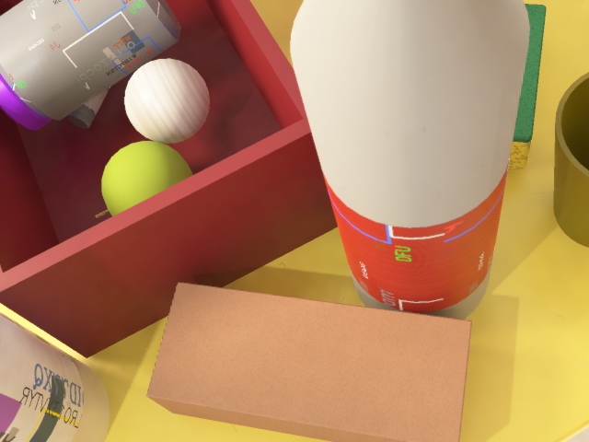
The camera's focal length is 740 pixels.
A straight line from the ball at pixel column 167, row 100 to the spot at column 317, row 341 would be 18.1 centimeters long.
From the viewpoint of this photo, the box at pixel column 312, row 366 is 41.4 centimeters away.
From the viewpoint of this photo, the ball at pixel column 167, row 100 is 47.4 centimeters away.
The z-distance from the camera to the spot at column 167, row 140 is 49.4 centimeters.
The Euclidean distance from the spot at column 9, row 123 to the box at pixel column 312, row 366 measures 31.7 centimeters.
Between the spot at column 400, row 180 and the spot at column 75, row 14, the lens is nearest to the spot at column 400, row 180.
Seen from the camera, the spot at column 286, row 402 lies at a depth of 40.8 centimeters.
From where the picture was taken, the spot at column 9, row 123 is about 56.8 centimeters away.
